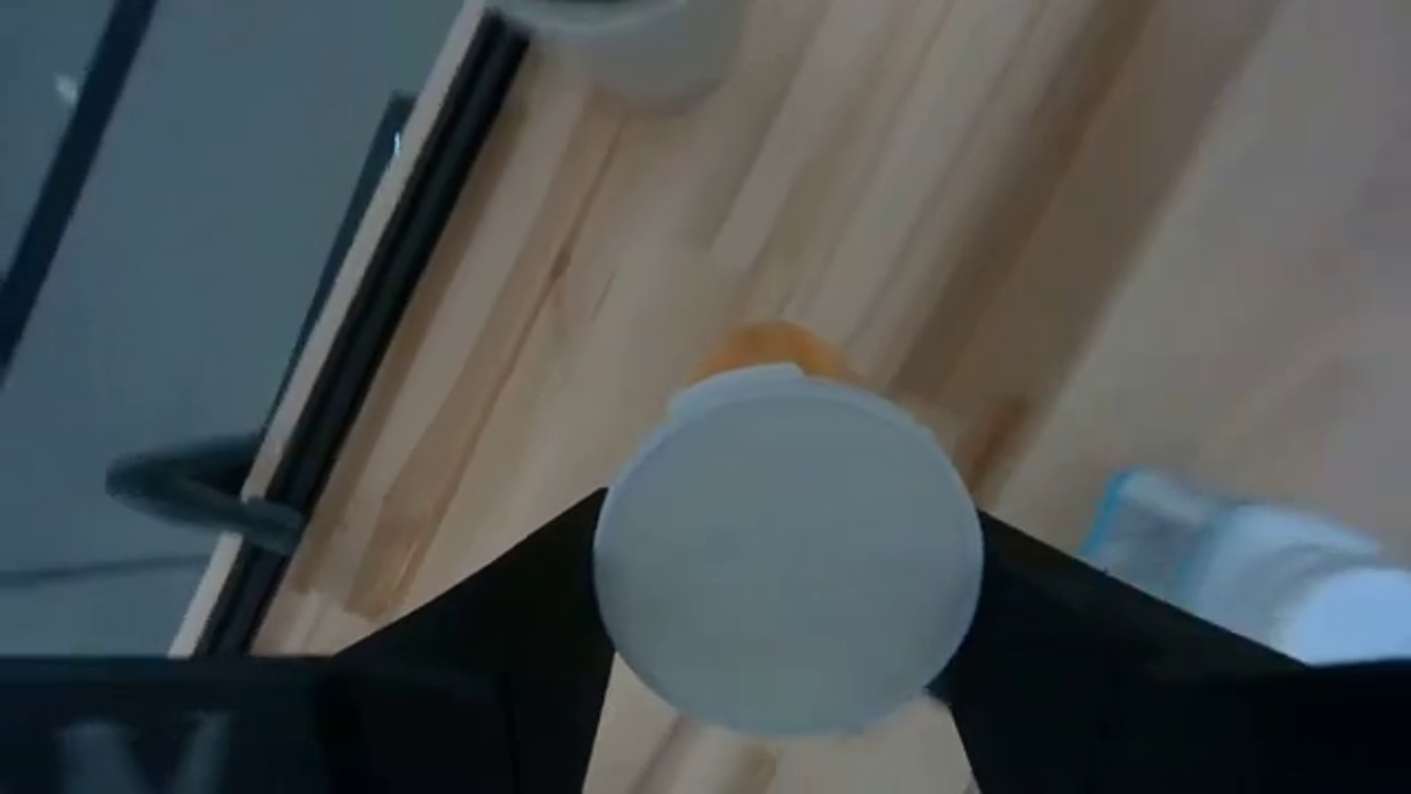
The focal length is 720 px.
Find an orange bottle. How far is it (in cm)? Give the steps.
Location: (790, 550)
Opposite edges: (667, 700), (909, 414)
Span in the image = sqrt((909 - 667)^2 + (700 - 414)^2) = 375 px
Actual span ≈ 4.4 cm
Depth = focal length * actual span / span in the image = 720 * 4.4 / 375 = 8.4 cm
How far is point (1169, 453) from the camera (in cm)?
21.8
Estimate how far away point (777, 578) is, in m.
0.083
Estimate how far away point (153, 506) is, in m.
0.344
